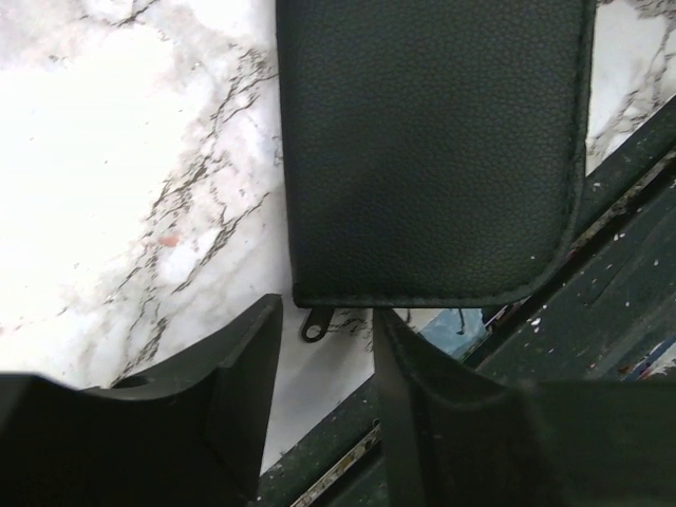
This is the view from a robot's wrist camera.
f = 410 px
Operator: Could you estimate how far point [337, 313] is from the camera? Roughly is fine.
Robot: 16 centimetres, roughly.
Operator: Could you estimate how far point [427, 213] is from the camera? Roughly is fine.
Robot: 13 centimetres, roughly.
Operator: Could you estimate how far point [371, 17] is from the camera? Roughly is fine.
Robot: 12 centimetres, roughly.
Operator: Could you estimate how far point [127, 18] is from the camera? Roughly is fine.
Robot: 13 centimetres, roughly.
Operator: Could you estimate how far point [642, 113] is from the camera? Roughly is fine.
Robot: 17 centimetres, roughly.
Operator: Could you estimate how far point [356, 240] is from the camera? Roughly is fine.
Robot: 13 centimetres, roughly.
